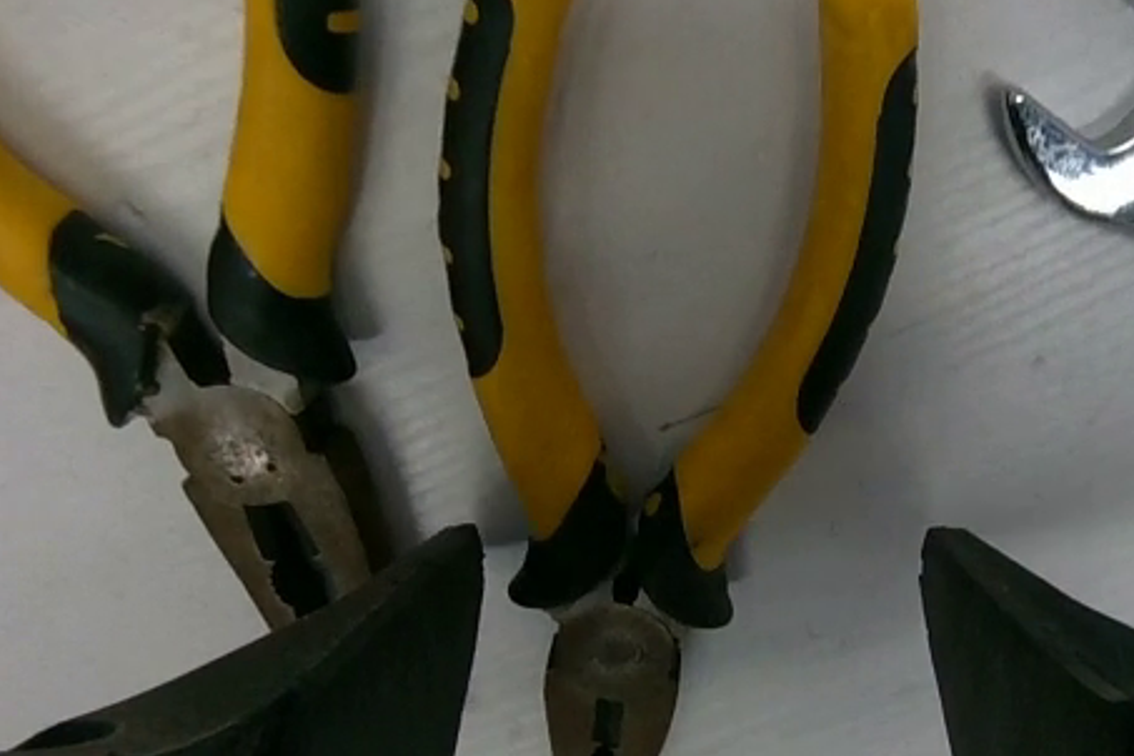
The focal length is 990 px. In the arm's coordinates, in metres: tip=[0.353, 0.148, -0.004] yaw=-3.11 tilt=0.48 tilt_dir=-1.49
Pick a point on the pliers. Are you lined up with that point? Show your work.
Pliers: pixel (612, 674)
Where the gripper would land: (697, 561)
Gap right in the picture ≈ -0.014 m
Gap up in the picture ≈ -0.019 m
Picture right, in the arm's axes = (cos(yaw), sin(yaw)) = (cos(-3.11), sin(-3.11)) = (-1.000, -0.032)
Picture up, in the arm's axes = (-sin(yaw), cos(yaw)) = (0.032, -1.000)
Move = gap right · picture right + gap up · picture up = -0.014 · (-1.000, -0.032) + (-0.019) · (0.032, -1.000) = (0.013, 0.019) m
Goal = tip + move = (0.353, 0.148) + (0.013, 0.019) = (0.366, 0.167) m
Length of the move = √(0.013² + 0.019²) = 0.023 m
Lined up (within 0.02 m)? 0.023 ≥ 0.02, so no
